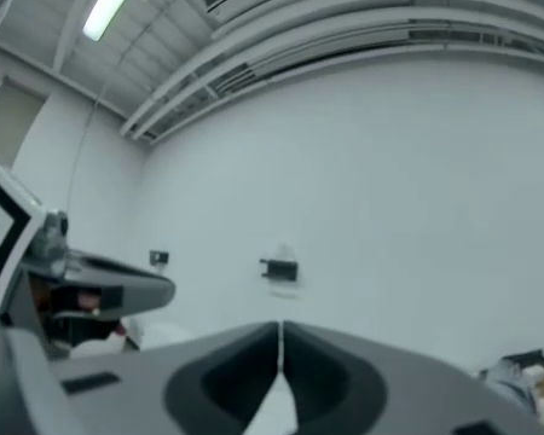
Depth check: is the spot at pixel (148, 242) in front of the spot at pixel (330, 156) from the camera's point of view? Return a boolean.
false
Determine the distance from the spot at pixel (148, 242) to the spot at pixel (330, 156). (Unit: inches)
73.0 inches
What's the depth to the spot at pixel (169, 231)? (Unit: inches)
59.2 inches
Does the spot at pixel (167, 167) appear closer to the camera than the spot at pixel (319, 243) in this picture? Return a boolean.
false
What's the depth to the spot at pixel (163, 329)? (Unit: inches)
33.0 inches
So how far away from us is the spot at pixel (389, 149) in this picture? (Unit: inches)
31.6 inches
For the log: distance between the spot at pixel (169, 231) and the spot at pixel (167, 167)? (Unit: inches)
33.2 inches
The spot at pixel (163, 329) to the spot at pixel (319, 243), how far? (Unit: inches)
38.8 inches
